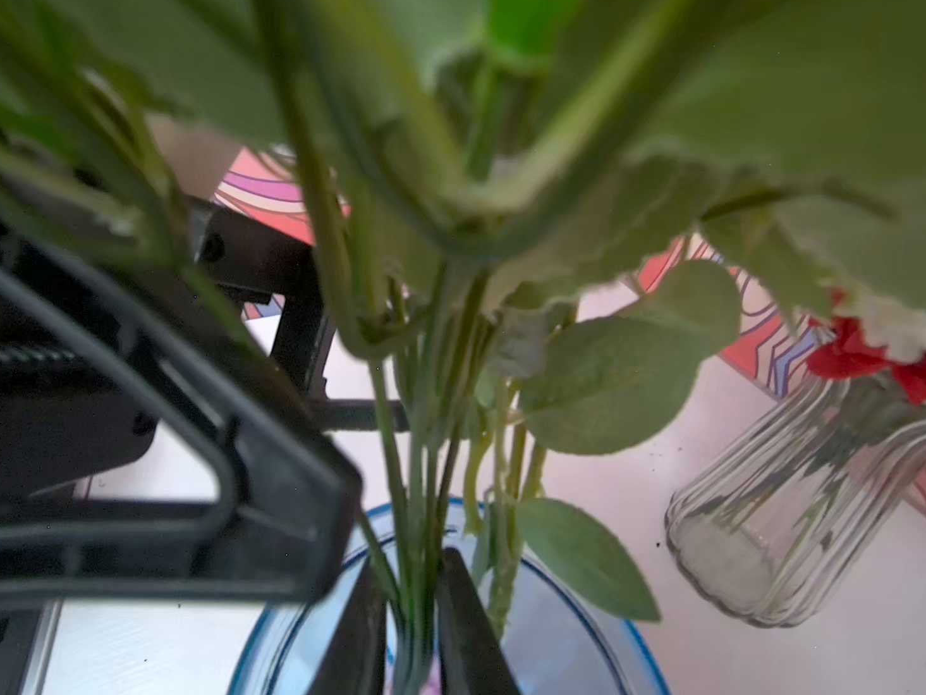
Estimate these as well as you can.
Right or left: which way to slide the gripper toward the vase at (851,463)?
right
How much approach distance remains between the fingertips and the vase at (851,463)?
124 mm
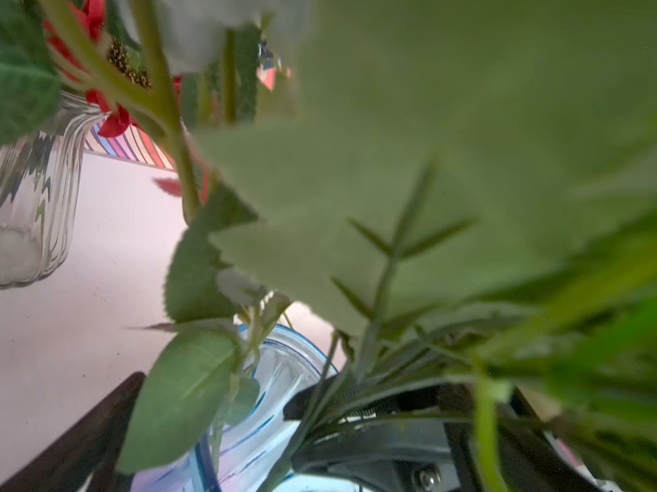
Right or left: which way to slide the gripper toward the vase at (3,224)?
left
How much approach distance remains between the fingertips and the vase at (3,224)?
173 mm
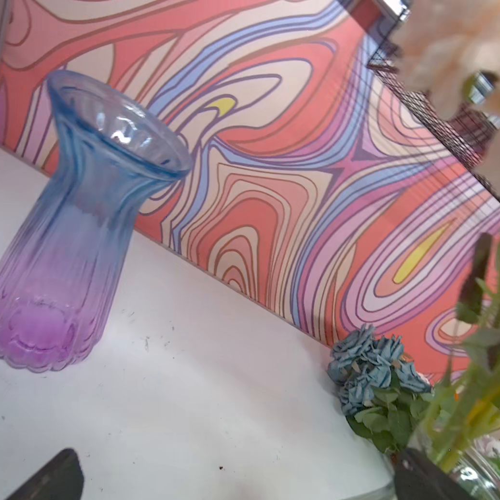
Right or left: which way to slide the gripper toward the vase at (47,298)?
left
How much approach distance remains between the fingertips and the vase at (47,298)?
157 mm
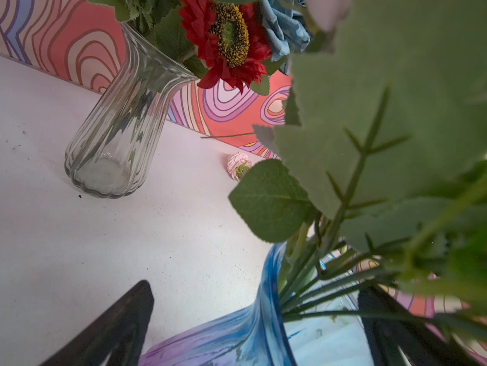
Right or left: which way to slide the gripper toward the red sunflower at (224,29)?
left
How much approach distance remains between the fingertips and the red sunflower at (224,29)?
148 mm
